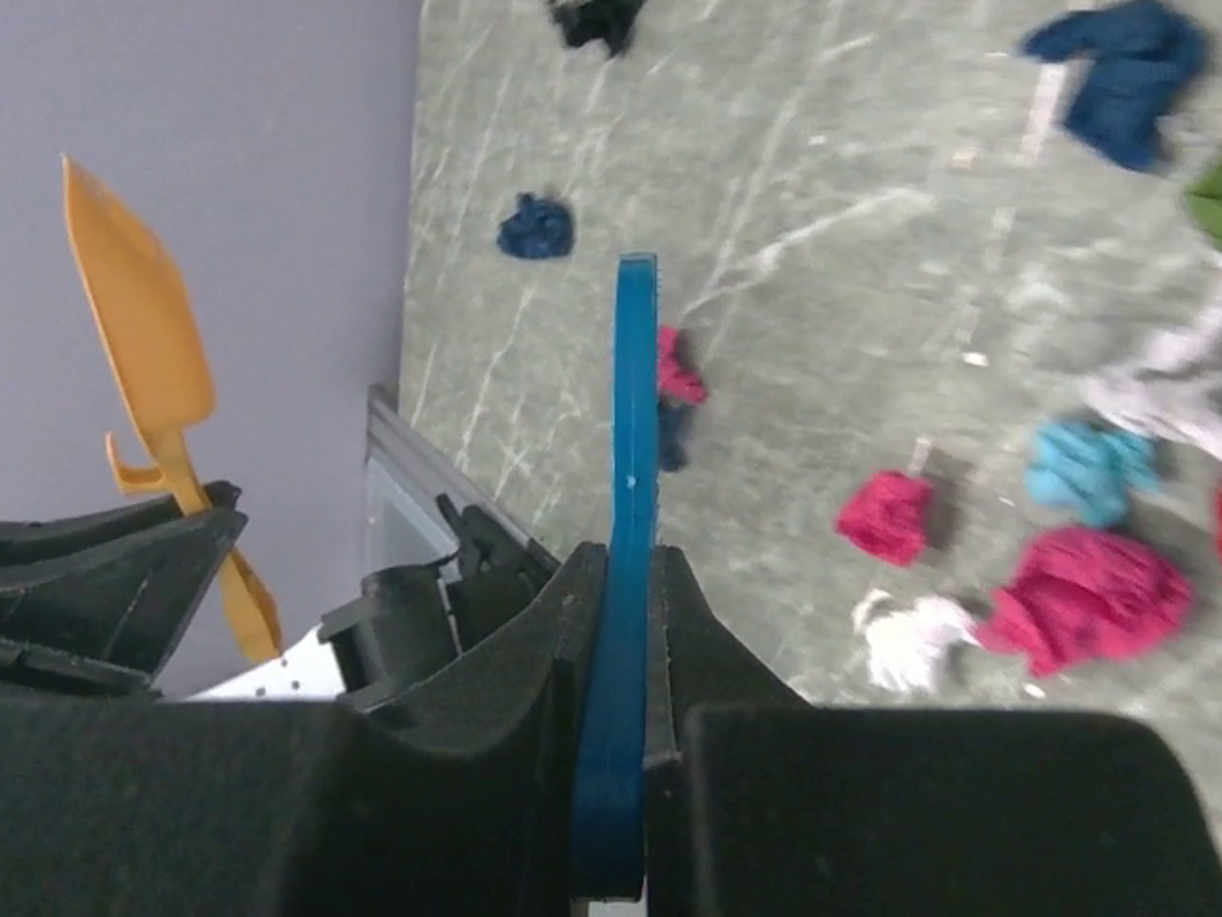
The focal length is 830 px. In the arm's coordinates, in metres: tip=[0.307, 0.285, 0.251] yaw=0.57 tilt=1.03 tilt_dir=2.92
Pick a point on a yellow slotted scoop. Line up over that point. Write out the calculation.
Yellow slotted scoop: at (126, 268)
Spot straight below the gripper: (1125, 422)
Gap right in the image ≈ -0.238 m
Gap up in the image ≈ 0.054 m
Image right, in the arm's axes = (cos(yaw), sin(yaw)) = (cos(0.57), sin(0.57)) = (0.842, 0.540)
Image up, in the arm's axes = (-sin(yaw), cos(yaw)) = (-0.540, 0.842)
Move = gap right × image right + gap up × image up = -0.238 × (0.842, 0.540) + 0.054 × (-0.540, 0.842) = (-0.230, -0.083) m
New position = tip + move = (0.307, 0.285) + (-0.230, -0.083) = (0.077, 0.202) m
Length of the move = √((-0.230)² + (-0.083)²) = 0.245 m
Already lined up (within 0.02 m)? 0.245 ≥ 0.02, so no
